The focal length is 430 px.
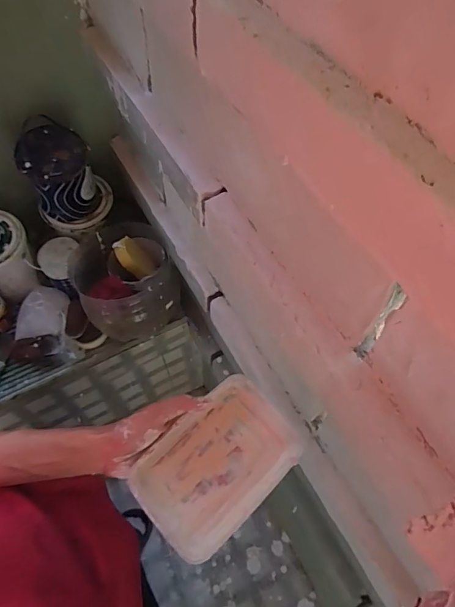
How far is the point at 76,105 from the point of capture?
97.5 cm

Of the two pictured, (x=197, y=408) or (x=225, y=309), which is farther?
(x=225, y=309)

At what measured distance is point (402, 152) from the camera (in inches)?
11.35

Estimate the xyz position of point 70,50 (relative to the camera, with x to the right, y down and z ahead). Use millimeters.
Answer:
(-332, -535, 902)

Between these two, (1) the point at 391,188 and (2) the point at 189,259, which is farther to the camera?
(2) the point at 189,259

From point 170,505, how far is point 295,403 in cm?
35.8

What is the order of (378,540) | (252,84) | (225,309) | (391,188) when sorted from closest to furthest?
(391,188) → (252,84) → (378,540) → (225,309)

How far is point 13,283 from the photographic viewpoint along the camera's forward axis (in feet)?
3.504

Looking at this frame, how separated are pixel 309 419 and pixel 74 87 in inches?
33.98

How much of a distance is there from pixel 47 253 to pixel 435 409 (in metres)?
0.901

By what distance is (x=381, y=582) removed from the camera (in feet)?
2.015

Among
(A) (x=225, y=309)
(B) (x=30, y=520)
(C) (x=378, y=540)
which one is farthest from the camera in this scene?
(A) (x=225, y=309)

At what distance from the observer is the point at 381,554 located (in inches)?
24.81

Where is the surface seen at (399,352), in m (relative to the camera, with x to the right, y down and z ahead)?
(0.177, 0.050, 0.438)

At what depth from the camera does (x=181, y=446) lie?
476 mm

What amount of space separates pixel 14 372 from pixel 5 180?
18.63 inches

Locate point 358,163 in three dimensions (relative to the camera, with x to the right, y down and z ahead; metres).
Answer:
(0.096, -0.103, 0.313)

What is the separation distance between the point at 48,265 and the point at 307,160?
815 mm

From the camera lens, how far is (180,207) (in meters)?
0.983

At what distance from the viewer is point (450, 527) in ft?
0.906

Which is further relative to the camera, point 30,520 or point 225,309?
point 225,309

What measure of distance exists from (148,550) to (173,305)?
0.801 meters

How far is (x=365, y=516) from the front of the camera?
66.8 centimetres
